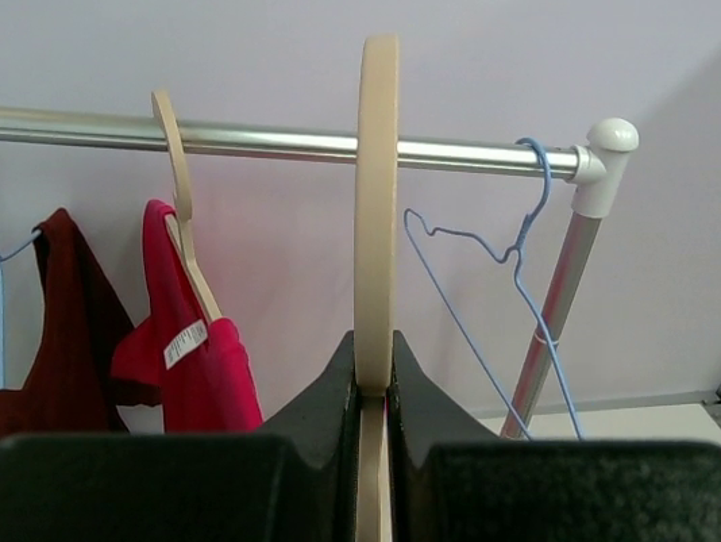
Measure the clothes rail at (281, 146) to the pink-red shirt at (193, 357), straight line. I need it in millimeters.
Answer: 192 millimetres
Distance of the clothes rail at (281, 146) from the lens? I need it in millimeters.
Answer: 322 millimetres
How far back from the lens is the pink-red shirt at (193, 357)? I need it in millimeters.
Answer: 418 millimetres
Which has the larger distance to the camera, point (215, 76) or point (115, 456)?
Answer: point (215, 76)
What's the z-distance of point (609, 299) from the camera? I need it in millimeters.
Answer: 757 millimetres
As seen in the photo, which lies farther from the camera: point (635, 329) or point (493, 200)?
Answer: point (635, 329)
